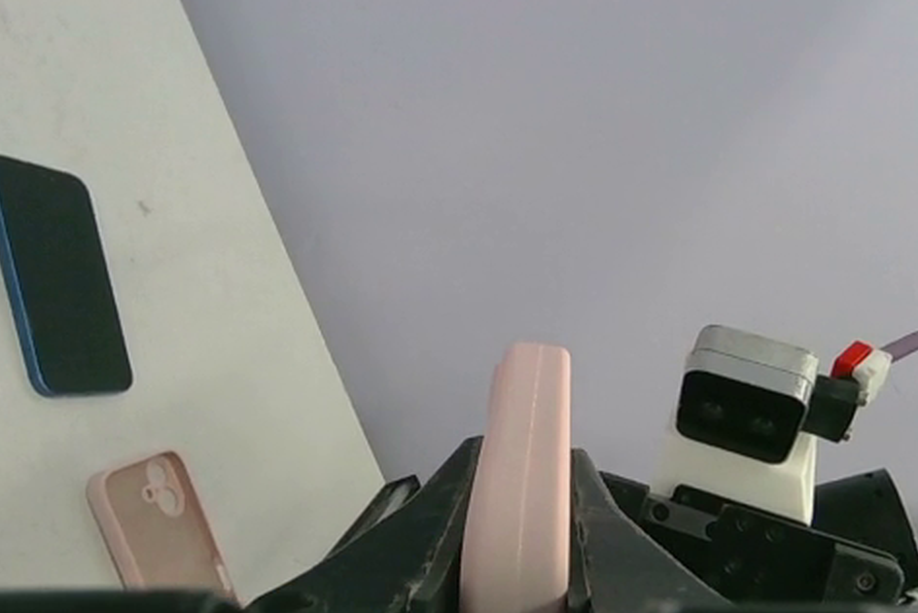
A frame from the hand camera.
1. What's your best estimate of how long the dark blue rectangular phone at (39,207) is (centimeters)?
14.4 centimeters
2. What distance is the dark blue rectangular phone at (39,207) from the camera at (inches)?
18.1 inches
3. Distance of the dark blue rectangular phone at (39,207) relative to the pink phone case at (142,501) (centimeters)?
19.0 centimeters
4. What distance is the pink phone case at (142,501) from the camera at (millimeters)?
475 millimeters
